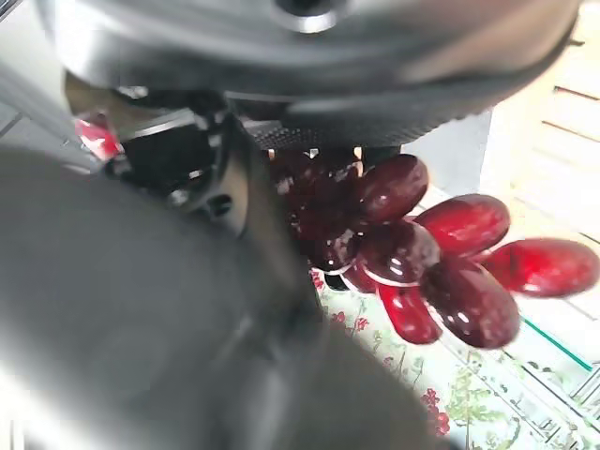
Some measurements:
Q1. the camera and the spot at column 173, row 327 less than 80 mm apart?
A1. yes

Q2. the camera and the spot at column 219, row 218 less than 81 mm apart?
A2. yes

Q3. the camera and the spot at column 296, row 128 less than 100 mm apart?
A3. yes

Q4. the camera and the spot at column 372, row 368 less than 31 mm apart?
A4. no

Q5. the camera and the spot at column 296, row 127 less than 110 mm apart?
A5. yes

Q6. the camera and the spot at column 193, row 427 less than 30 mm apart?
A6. no

